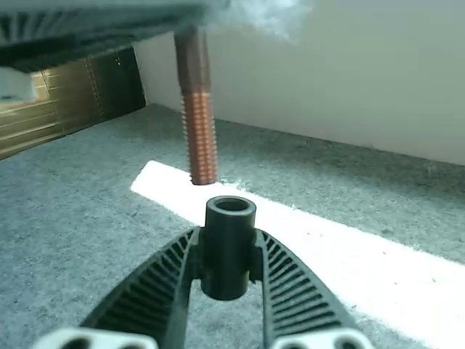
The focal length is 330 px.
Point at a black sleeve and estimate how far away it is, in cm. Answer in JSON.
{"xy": [230, 243], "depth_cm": 11.4}
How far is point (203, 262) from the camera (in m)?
0.119
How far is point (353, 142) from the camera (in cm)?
49.3
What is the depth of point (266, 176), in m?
0.436
